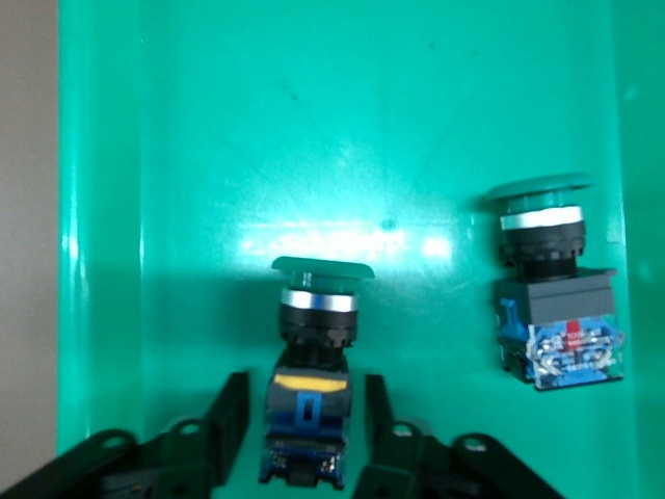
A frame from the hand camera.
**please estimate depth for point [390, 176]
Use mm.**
177 mm

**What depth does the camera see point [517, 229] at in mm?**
156 mm

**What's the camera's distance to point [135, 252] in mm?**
169 mm

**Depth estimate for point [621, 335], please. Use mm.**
148 mm

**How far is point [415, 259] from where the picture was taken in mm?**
176 mm

